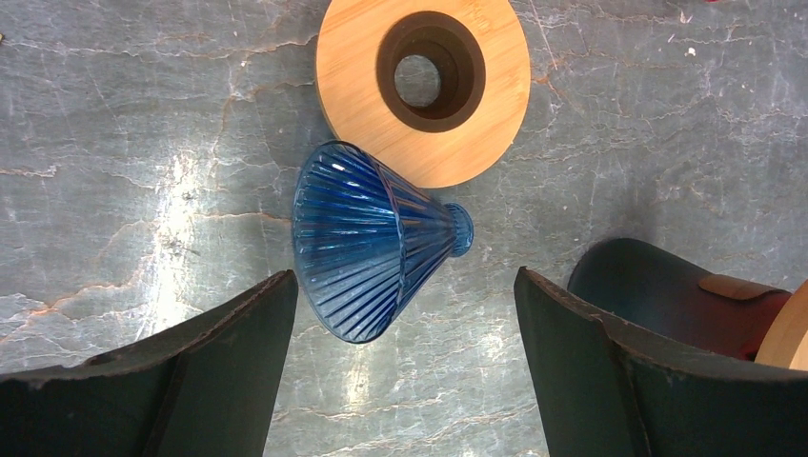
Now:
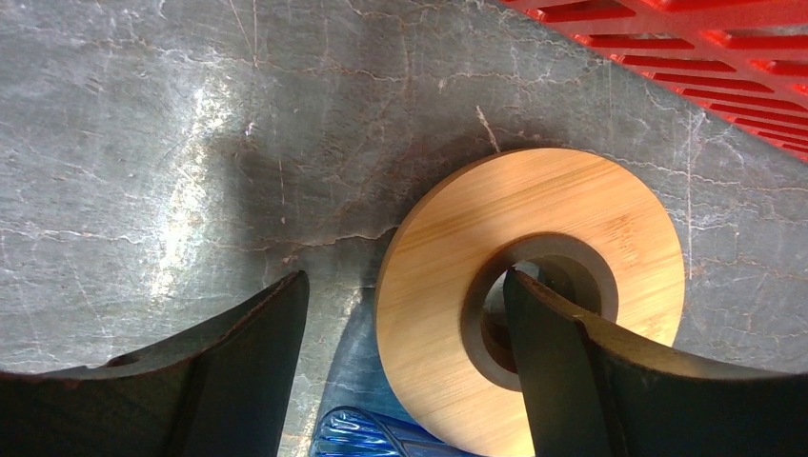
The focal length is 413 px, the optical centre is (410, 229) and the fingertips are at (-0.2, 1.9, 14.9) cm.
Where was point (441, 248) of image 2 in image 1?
[352, 28]
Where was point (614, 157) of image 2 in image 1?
out of view
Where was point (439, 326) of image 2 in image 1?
[364, 87]
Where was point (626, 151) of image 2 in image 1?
out of view
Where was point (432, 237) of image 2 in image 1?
[343, 20]
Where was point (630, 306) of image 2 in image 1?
[493, 62]
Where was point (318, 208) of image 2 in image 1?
[259, 23]
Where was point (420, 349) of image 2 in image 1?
[352, 102]
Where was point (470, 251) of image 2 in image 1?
[372, 29]
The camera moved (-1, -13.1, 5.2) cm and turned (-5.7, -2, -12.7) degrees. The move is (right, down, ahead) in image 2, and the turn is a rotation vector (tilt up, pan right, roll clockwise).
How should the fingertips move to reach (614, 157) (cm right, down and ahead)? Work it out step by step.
Match in image 1: out of view, so can't triangulate
Depth: about 16.8 cm
Right of the camera = (x - centre x) * depth / focal length = (614 - 410) * 16.8 / 413 = 8.3 cm
Down from the camera = (y - centre y) * depth / focal length = (157 - 229) * 16.8 / 413 = -2.9 cm
Offset = (right, down, depth) - fingertips = (8.3, -2.9, 16.8) - (-0.2, 1.9, 14.9) = (8.5, -4.8, 1.9) cm
Between the fingers? no
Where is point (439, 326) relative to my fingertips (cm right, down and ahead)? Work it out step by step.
Match in image 1: (364, 87)
Lens distortion: small
Without the rotation = (364, 87) rotated by (5.7, 2, 12.7) degrees = (415, 35)
Parallax in y = 35 - 326 = -291 px
Pixels from centre = 35 - 229 = -194 px
Depth = (focal length * move down - pixels from centre * move ahead) / parallax = (413 * (-13.1) - (-194) * 5.2) / (-291) = (-5410.3 - (-1008.8)) / (-291) = -4401.5 / (-291) = 15.1 cm
Right of the camera = (x - centre x) * depth / focal length = (439 - 410) * 15.1 / 413 = 1.1 cm
Down from the camera = (y - centre y) * depth / focal length = (326 - 229) * 15.1 / 413 = 3.5 cm
Offset = (right, down, depth) - fingertips = (1.1, 3.5, 15.1) - (-0.2, 1.9, 14.9) = (1.3, 1.6, 0.2) cm
Between the fingers? maybe
